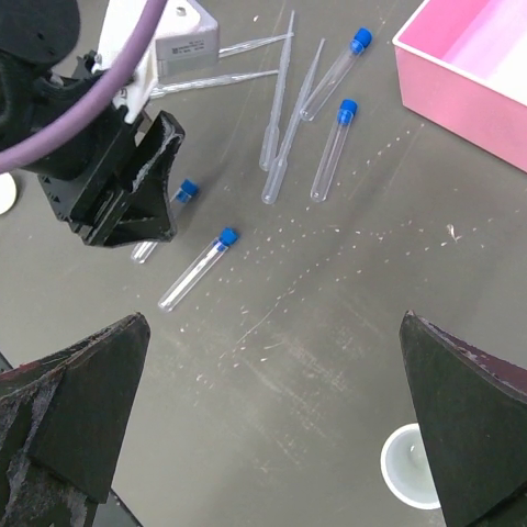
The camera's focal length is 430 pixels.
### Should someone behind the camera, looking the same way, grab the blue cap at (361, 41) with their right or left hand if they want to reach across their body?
left

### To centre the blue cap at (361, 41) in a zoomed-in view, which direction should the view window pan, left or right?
right

